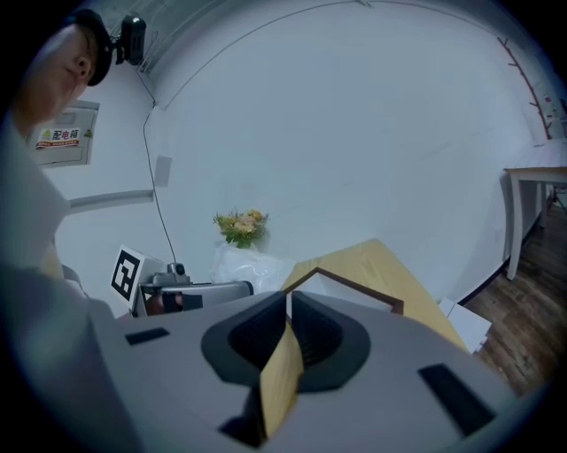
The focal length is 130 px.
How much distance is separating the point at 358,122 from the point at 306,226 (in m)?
0.447

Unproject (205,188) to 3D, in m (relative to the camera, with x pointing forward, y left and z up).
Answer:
(0.613, 0.410, 0.188)

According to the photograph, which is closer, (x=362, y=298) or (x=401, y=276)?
(x=362, y=298)

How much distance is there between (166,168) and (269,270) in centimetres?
97.5

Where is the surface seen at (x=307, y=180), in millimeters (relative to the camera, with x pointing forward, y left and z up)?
(482, -84, 163)

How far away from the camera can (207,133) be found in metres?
0.550

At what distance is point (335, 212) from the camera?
18.89 inches

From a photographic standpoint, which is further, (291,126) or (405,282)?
(291,126)

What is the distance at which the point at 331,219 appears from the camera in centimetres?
48.9

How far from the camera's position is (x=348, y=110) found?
0.381 meters

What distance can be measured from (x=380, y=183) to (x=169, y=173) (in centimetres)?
113.5

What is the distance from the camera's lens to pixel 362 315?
61 millimetres

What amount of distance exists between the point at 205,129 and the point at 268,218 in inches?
23.09

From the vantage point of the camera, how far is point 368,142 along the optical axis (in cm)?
39.2

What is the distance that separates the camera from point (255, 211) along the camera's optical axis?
54.5 centimetres

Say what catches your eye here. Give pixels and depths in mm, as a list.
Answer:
- box [354, 287]: 196 mm

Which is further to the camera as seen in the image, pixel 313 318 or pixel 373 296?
pixel 373 296

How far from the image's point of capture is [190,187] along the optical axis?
64.1 centimetres
